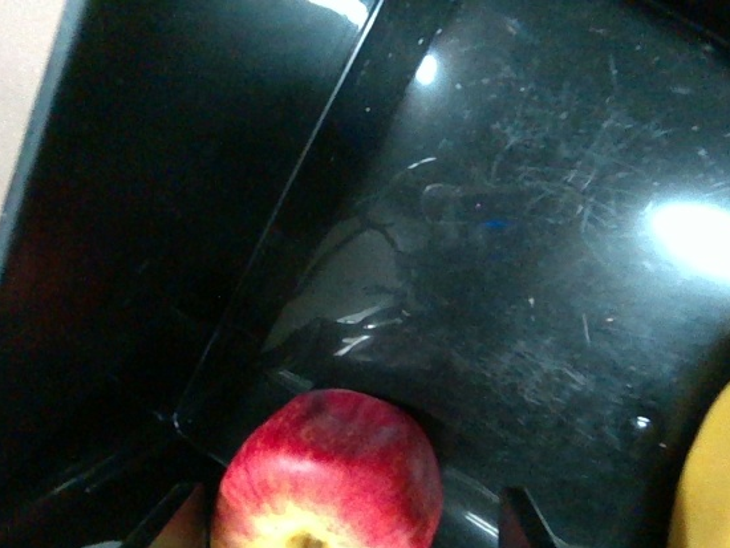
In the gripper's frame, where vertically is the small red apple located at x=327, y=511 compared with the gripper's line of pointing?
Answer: up: 0.6 in
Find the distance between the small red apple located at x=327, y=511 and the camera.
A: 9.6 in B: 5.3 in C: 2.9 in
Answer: B
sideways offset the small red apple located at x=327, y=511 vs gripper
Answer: left: 0.2 in
